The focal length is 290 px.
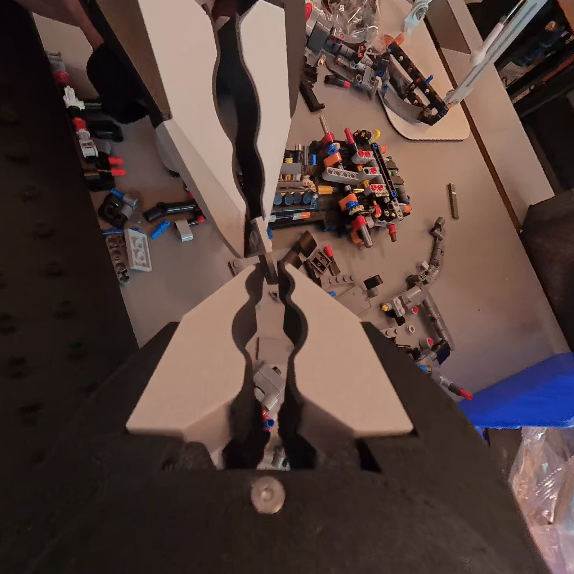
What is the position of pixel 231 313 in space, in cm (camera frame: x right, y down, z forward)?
(-1.9, 0.9, 9.7)

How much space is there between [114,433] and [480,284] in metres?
0.395

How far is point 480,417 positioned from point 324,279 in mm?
150

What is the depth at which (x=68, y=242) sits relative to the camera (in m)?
0.148

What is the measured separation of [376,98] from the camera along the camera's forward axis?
35.1 centimetres

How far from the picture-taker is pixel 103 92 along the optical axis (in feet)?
0.404

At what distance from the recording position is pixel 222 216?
0.423 feet

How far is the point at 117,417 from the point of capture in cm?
6.3

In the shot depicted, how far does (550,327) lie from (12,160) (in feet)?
1.848

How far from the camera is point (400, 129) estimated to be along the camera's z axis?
0.353 meters

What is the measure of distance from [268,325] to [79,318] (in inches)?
4.59

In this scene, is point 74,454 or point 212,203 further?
point 212,203

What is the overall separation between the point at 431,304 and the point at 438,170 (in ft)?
0.633

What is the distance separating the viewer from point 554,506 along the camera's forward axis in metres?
0.217

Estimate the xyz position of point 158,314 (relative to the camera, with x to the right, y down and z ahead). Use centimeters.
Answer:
(-8.2, 1.7, 17.8)

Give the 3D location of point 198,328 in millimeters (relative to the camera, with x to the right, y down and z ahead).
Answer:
(-28, 13, 89)

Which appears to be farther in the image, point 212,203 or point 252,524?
point 212,203

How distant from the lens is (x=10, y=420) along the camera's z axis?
120mm

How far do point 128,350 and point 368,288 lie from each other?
188 mm

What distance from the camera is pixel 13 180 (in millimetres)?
143
